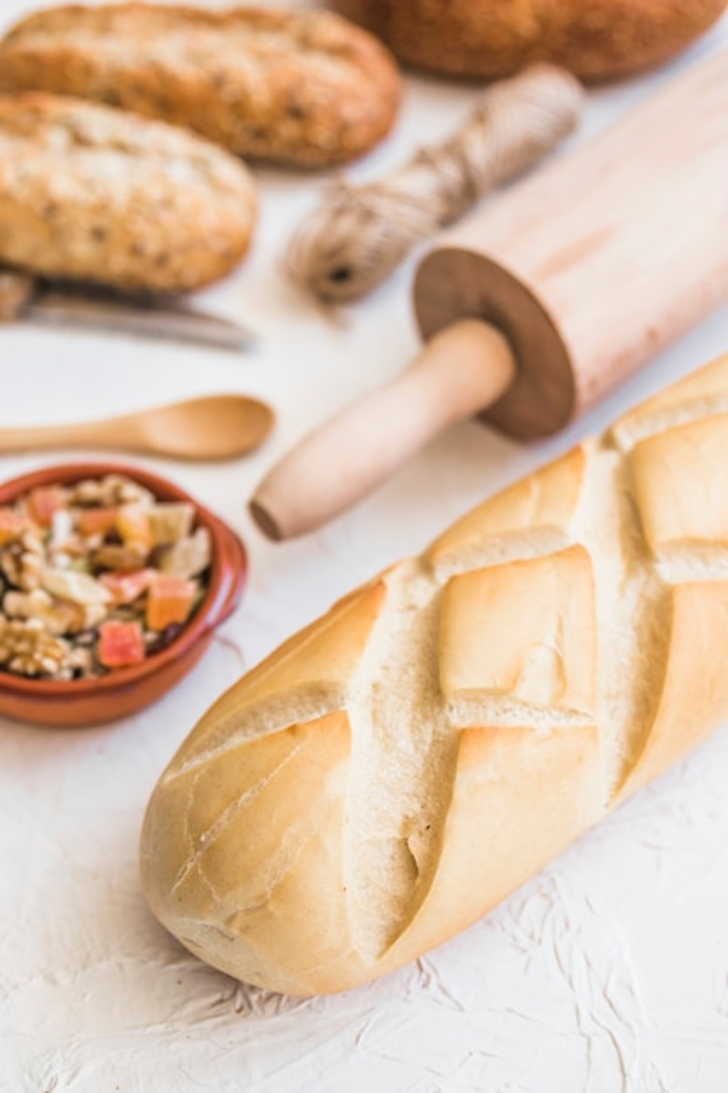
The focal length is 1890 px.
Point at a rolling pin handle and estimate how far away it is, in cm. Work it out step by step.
Location: (383, 428)
Opposite edges: (257, 522), (501, 337)
Span in pixels = sqrt((501 - 257)^2 + (522 - 337)^2) = 306 px
Real span ≈ 9.9 cm
Distance = focal length * real span / span in pixels = 1890 * 9.9 / 306 = 61.1 cm
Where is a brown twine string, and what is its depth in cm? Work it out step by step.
Location: (432, 187)
Opposite edges: (299, 281), (578, 82)
Span in pixels = sqrt((578 - 299)^2 + (281 - 82)^2) = 343 px
Real span ≈ 12.9 cm
Distance = focal length * real span / span in pixels = 1890 * 12.9 / 343 = 71.1 cm
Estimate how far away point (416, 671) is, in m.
0.526
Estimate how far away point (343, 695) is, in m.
0.517
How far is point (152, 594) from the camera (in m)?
0.572
